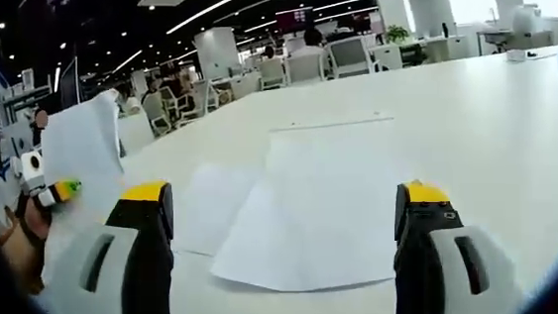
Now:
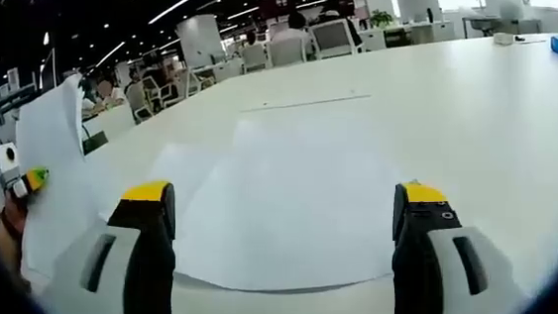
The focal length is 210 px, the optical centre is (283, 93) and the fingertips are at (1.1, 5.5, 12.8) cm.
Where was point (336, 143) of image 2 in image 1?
[365, 162]
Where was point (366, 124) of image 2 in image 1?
[390, 144]
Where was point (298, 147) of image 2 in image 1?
[331, 166]
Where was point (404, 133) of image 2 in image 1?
[425, 152]
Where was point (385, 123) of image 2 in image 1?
[407, 143]
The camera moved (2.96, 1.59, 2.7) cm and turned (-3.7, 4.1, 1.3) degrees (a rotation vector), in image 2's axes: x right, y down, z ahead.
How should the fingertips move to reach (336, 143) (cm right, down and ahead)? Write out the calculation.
Match in image 1: (365, 162)
Lens distortion: too large to triangulate
Depth ≈ 25.7 cm
Right of the camera ≈ 6.7 cm
Down from the camera ≈ 6.4 cm
Offset = (right, down, depth) - fingertips = (6.7, 6.4, 25.7) - (1.1, 5.5, 12.8) = (5.6, 0.9, 12.9) cm
Between the fingers? no
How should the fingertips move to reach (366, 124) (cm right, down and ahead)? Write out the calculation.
Match in image 1: (390, 144)
Lens distortion: too large to triangulate
Depth ≈ 28.2 cm
Right of the camera ≈ 11.8 cm
Down from the camera ≈ 4.5 cm
Offset = (right, down, depth) - fingertips = (11.8, 4.5, 28.2) - (1.1, 5.5, 12.8) = (10.7, -1.0, 15.4) cm
Between the fingers? no
